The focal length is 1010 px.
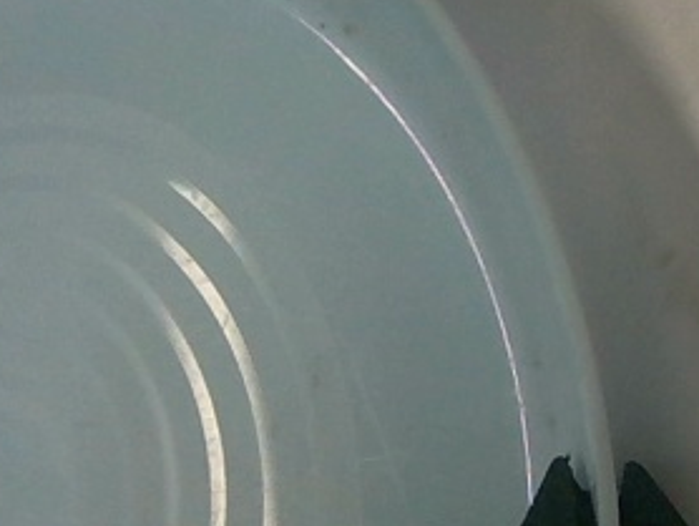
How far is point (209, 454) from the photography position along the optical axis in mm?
121

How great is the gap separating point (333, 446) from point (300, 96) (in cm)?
4.1

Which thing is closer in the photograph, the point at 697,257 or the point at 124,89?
the point at 697,257

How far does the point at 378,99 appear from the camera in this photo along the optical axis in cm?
11.4

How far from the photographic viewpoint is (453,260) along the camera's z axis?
0.349 ft

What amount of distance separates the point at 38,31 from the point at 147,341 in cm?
4.8

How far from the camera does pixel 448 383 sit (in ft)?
0.346

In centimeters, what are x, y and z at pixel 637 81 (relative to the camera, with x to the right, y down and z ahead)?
(2.9, -1.9, 10.1)

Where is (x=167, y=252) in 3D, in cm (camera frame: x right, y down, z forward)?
(-2.2, -0.1, 12.8)

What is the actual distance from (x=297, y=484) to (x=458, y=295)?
2.9cm

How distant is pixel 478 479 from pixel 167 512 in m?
0.041

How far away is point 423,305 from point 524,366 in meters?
0.014

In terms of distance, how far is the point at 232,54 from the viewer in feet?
0.413

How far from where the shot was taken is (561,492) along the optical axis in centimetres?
8.3

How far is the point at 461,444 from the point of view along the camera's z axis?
104 mm

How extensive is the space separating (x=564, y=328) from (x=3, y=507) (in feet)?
0.269

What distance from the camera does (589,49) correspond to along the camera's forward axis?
4.10 inches

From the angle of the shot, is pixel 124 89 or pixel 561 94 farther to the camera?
pixel 124 89

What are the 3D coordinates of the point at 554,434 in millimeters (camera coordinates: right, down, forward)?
(20, 17, 99)

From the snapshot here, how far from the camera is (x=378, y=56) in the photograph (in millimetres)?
113

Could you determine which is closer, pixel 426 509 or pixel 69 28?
pixel 426 509
